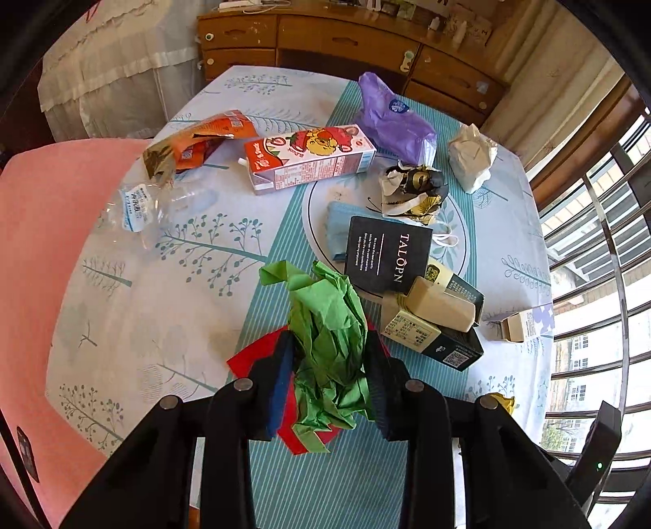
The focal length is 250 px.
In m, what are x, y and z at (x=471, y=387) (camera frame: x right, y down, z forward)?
(0.156, 0.118, 0.213)

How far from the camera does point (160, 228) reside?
220 mm

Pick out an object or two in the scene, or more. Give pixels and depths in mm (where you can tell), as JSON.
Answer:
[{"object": "orange wrapper", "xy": [195, 143]}, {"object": "black box", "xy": [387, 256], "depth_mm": 210}, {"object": "crumpled green paper", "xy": [330, 326], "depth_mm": 102}, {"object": "beige bottle", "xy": [440, 313], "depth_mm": 176}, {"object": "red paper sheet", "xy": [252, 354]}, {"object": "plastic bottle", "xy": [138, 204], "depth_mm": 192}]

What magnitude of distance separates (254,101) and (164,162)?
19.1 cm

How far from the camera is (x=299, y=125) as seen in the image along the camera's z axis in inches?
11.87

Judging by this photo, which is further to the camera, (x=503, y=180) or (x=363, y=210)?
(x=503, y=180)

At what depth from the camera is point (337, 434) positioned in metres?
0.185

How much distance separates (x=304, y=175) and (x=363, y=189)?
0.071m

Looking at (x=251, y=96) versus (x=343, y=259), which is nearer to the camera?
(x=343, y=259)

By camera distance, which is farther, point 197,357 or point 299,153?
point 299,153

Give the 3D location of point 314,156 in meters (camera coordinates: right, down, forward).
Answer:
(-0.010, -0.119, 0.232)

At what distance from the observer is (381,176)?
0.825ft

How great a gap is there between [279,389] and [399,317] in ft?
0.406

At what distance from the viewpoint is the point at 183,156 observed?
24.8 cm

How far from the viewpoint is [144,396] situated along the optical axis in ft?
0.549

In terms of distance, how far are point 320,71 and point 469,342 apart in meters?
0.976

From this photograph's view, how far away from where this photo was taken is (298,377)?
0.112 m

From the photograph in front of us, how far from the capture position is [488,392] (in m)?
0.213
